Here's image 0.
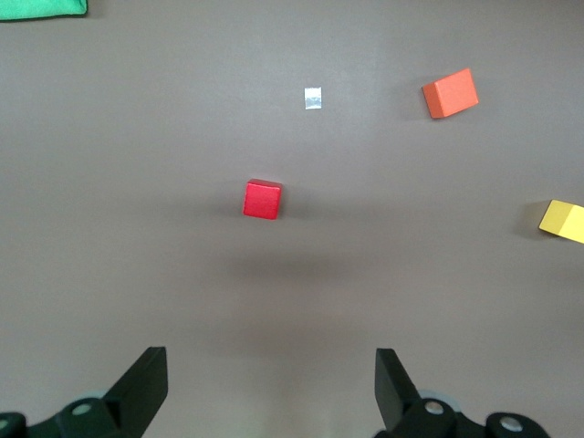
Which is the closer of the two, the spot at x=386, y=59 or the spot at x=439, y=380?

spot at x=386, y=59

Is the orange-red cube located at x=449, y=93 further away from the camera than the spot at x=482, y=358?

No.

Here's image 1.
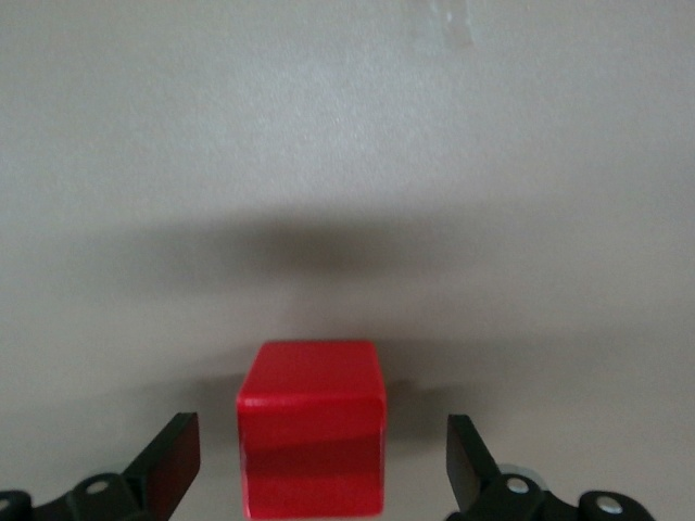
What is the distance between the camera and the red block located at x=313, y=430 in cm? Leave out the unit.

14.0

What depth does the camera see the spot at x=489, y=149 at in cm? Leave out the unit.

17.3

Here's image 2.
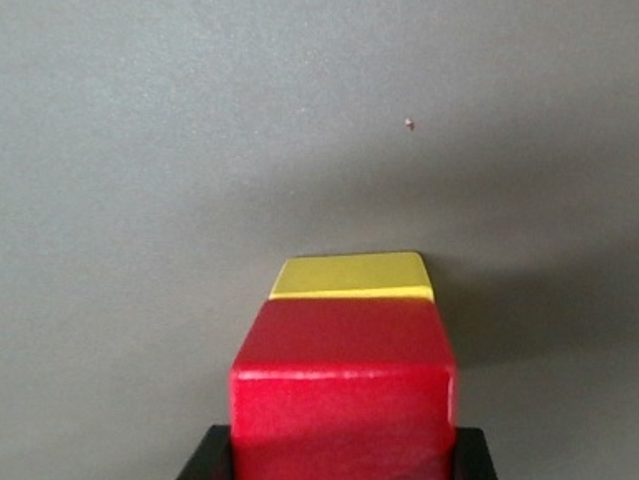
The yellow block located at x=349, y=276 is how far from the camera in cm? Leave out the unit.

21.1

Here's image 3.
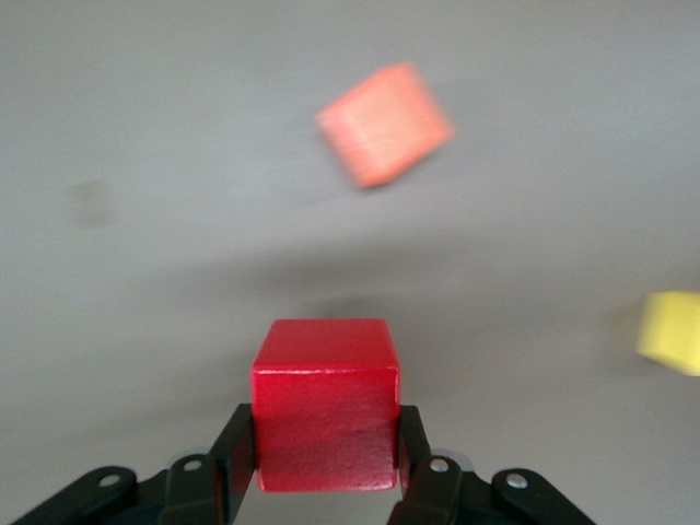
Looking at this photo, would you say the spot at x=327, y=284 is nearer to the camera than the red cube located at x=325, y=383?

No.

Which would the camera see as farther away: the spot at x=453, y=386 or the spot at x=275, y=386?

spot at x=453, y=386

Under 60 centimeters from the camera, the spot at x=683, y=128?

Yes.

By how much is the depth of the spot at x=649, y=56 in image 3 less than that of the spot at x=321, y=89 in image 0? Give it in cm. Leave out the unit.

22.3

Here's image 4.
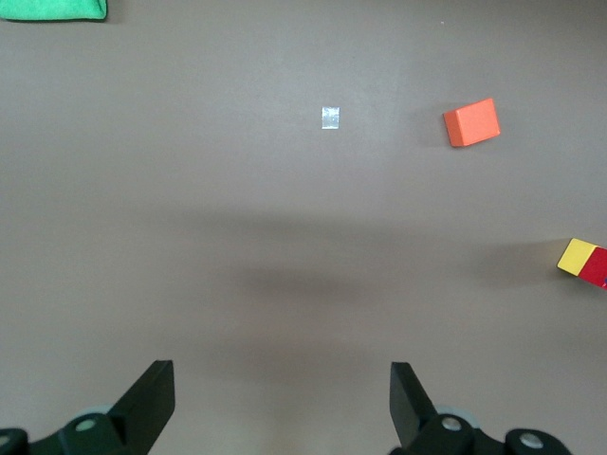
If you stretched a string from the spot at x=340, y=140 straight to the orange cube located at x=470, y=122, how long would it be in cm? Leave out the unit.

17.7

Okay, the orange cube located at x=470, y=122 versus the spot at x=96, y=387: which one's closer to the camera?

orange cube located at x=470, y=122

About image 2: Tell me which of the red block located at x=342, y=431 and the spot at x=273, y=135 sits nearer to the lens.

red block located at x=342, y=431

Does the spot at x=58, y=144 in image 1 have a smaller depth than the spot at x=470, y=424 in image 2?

Yes.

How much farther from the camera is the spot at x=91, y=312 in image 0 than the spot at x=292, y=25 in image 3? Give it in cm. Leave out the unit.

33.6

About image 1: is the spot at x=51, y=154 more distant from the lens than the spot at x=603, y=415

No.

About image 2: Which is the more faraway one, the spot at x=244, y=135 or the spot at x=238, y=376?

spot at x=244, y=135

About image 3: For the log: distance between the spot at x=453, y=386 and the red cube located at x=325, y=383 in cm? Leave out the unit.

20.4

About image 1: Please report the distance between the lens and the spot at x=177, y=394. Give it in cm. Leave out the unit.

18.9

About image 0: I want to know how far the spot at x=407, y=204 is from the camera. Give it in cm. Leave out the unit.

56.2

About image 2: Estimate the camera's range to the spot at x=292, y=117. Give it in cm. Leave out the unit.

22.9

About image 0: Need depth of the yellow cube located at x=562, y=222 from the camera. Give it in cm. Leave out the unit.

52.6

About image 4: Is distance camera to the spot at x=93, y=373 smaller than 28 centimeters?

No.

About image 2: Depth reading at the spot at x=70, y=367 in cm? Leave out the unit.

25.4

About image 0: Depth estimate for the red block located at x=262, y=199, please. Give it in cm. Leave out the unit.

51.3

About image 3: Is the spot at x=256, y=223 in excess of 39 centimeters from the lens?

No.

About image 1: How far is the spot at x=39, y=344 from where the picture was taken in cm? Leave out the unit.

18.2

